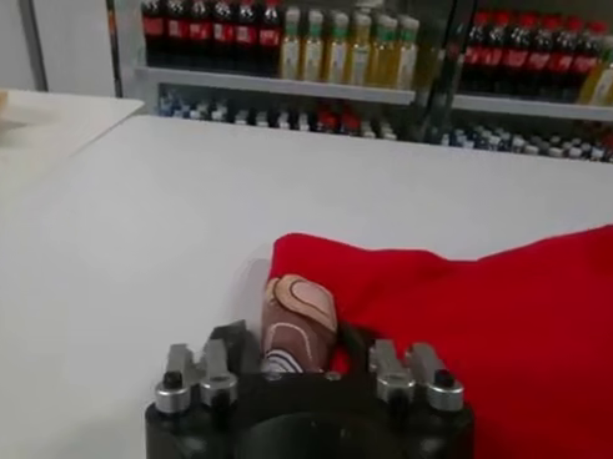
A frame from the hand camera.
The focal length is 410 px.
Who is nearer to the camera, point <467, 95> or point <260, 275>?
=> point <260, 275>
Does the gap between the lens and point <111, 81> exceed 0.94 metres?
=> yes
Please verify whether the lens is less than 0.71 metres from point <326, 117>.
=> no
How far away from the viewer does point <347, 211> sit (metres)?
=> 0.41 metres
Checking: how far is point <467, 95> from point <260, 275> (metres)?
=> 1.24 metres
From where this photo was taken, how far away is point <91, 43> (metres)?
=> 1.78 metres
